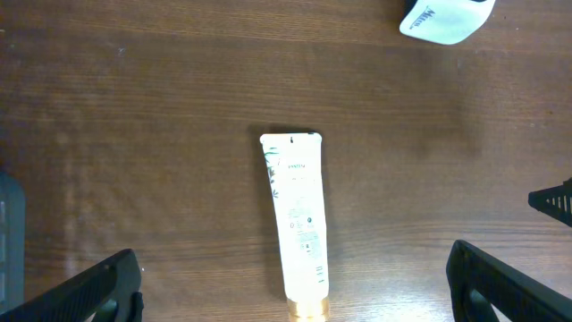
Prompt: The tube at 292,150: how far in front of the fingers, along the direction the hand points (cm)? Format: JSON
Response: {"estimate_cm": 24.0}

